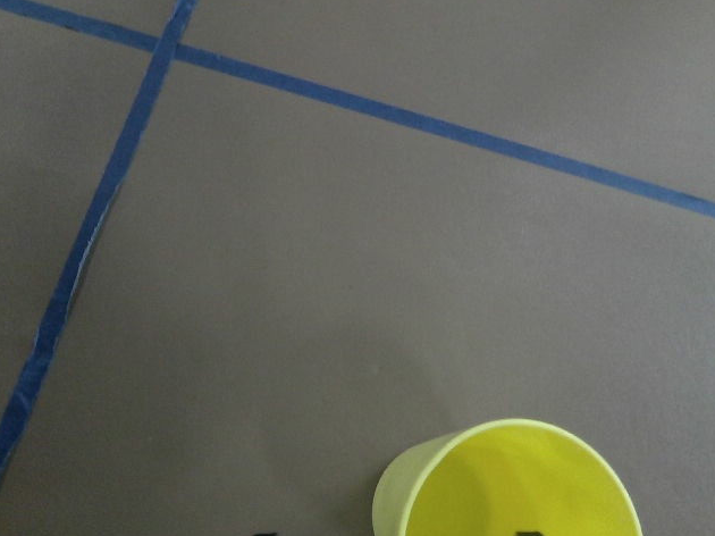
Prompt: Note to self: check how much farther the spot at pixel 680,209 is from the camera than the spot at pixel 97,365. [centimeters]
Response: 7.9 centimetres

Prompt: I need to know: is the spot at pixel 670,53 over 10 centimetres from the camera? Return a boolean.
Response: True

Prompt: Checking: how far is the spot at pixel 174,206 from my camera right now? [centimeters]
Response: 24.7 centimetres

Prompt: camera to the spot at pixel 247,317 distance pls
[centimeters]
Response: 23.8 centimetres

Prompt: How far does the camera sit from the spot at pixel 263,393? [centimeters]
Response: 23.0 centimetres

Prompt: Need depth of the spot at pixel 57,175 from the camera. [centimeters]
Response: 24.0 centimetres

